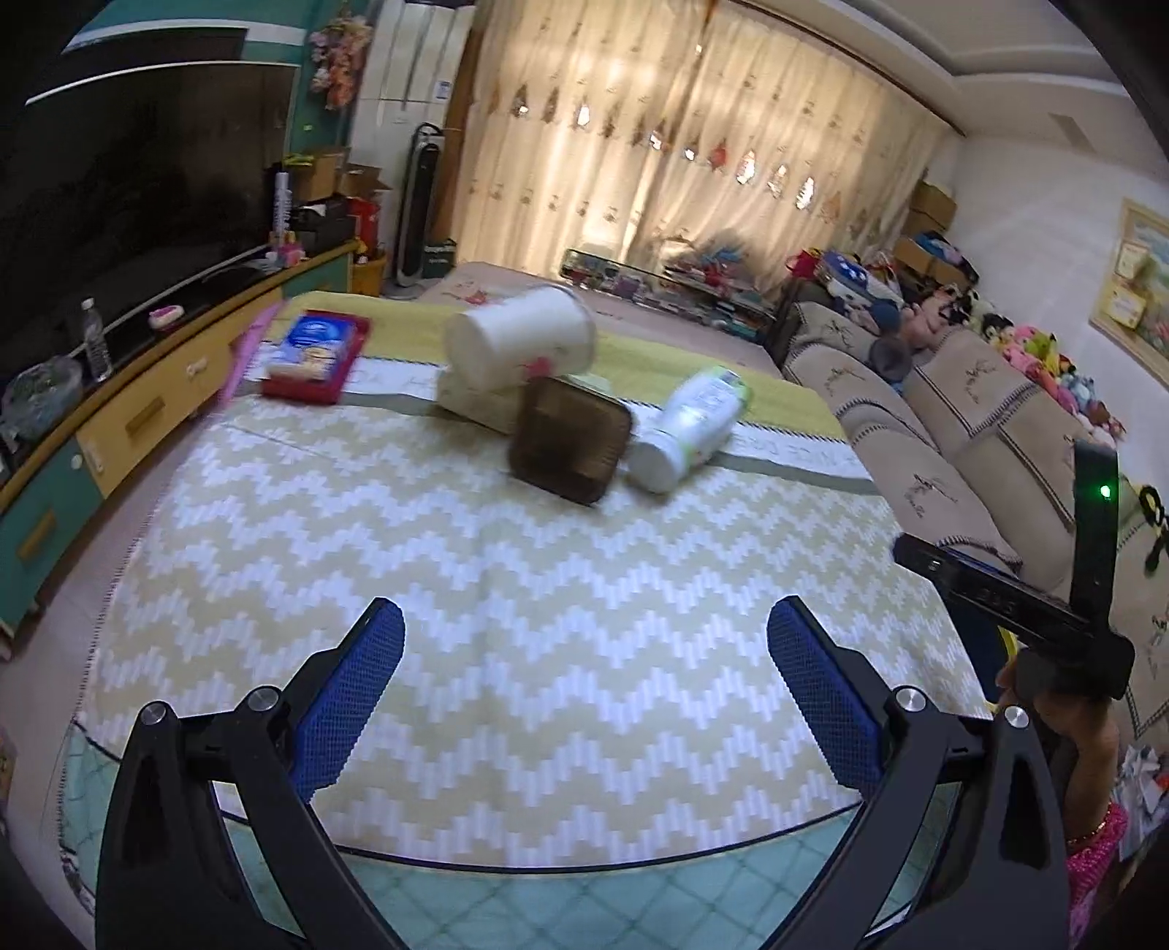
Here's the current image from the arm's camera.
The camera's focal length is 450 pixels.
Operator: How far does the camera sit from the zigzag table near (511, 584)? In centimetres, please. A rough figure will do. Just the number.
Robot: 23
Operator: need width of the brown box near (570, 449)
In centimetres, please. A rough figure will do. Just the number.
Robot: 7
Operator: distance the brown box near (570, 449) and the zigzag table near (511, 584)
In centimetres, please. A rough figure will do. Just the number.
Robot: 9
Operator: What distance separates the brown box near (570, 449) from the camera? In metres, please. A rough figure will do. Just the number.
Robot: 0.28
